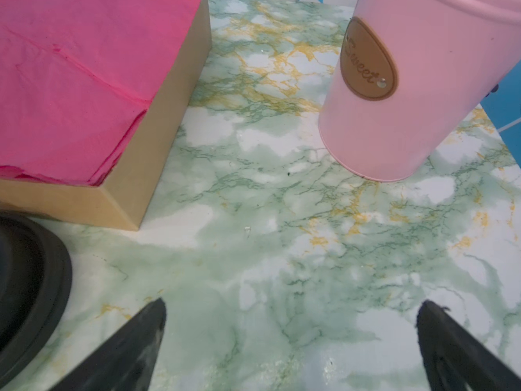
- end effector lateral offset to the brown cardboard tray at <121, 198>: 3.7 in to the left.
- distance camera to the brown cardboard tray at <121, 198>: 5.8 in.
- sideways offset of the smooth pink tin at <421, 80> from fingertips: 3.2 in to the right.
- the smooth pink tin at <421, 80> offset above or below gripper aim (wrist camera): 2.4 in up.
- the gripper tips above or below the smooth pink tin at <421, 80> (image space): Below.
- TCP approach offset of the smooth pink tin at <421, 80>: 4.0 in.
